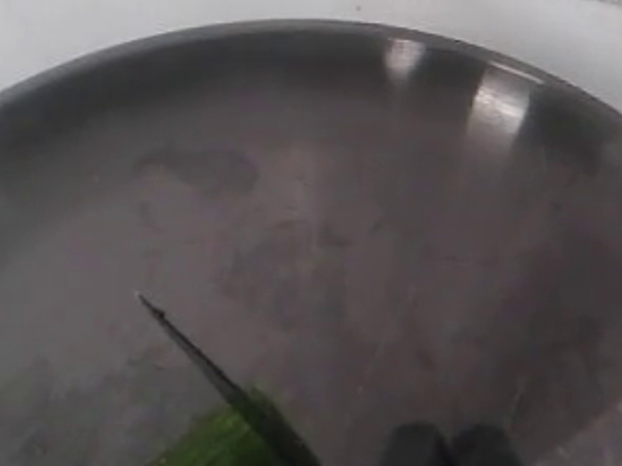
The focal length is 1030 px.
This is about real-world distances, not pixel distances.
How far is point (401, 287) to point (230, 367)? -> 4.4 centimeters.
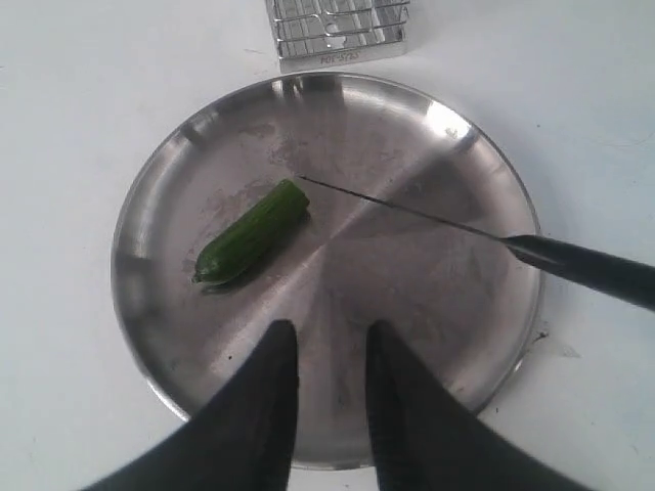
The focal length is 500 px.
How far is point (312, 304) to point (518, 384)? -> 12.5 centimeters.
